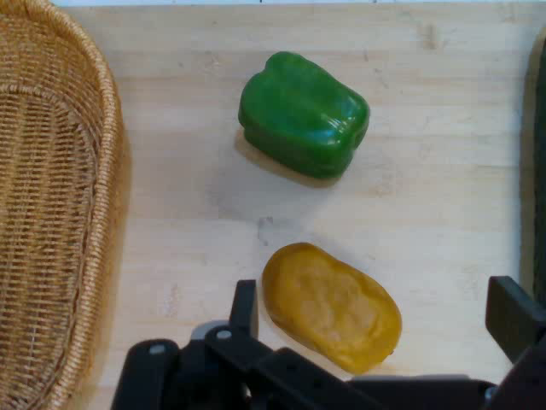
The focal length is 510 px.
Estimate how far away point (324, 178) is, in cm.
37.8
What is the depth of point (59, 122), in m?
0.419
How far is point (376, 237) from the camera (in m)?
0.373
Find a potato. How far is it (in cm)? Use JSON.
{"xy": [332, 307], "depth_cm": 30.8}
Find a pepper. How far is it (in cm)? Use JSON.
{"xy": [303, 115], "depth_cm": 34.0}
